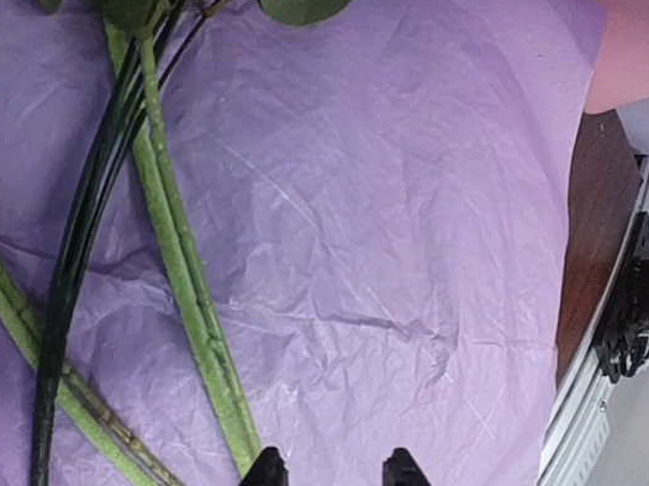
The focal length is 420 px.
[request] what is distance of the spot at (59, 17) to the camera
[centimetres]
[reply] approximately 12.8 cm
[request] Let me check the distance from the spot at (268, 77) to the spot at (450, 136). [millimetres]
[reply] approximately 103 mm
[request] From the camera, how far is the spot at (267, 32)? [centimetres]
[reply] approximately 16.9 cm
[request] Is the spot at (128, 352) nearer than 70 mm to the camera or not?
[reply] no
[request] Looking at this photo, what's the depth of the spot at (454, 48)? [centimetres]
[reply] approximately 22.1 cm
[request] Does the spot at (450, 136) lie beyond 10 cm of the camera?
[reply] yes
